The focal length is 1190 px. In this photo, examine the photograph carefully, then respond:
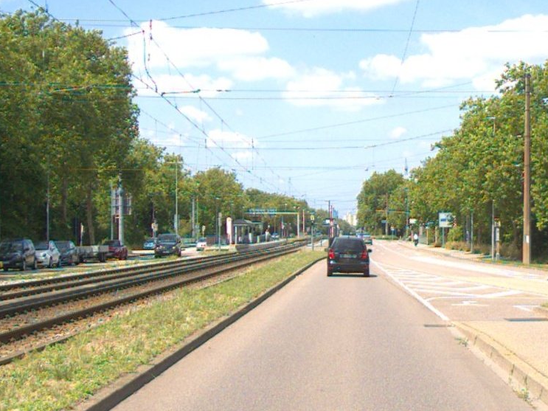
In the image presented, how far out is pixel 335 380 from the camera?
12705mm

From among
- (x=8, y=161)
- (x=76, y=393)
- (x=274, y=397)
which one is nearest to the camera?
(x=76, y=393)

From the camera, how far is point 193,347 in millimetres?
16079

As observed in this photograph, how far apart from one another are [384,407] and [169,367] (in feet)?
12.7

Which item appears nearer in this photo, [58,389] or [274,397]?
[58,389]

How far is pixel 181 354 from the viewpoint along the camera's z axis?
15038 mm

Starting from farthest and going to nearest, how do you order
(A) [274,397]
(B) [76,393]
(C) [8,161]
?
(C) [8,161]
(A) [274,397]
(B) [76,393]

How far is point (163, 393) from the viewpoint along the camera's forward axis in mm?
11628

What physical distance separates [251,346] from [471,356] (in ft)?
10.6

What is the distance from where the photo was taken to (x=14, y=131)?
250ft

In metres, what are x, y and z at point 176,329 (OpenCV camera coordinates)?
(-1.37, 1.68, 17.10)

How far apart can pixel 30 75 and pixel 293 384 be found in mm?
68392

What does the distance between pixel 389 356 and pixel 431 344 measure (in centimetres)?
183

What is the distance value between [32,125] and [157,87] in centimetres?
4359

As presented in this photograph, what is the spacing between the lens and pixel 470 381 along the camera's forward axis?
1264 centimetres

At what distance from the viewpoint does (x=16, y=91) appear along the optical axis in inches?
2982

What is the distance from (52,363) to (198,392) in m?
2.15

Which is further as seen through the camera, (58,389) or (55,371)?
(55,371)

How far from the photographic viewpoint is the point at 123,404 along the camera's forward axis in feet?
35.2

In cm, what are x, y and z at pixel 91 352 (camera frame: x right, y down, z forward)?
(-214, 166, 1432)

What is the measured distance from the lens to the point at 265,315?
2358 cm

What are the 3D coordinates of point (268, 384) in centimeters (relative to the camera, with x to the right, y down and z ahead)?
(-6, 176, 1234)
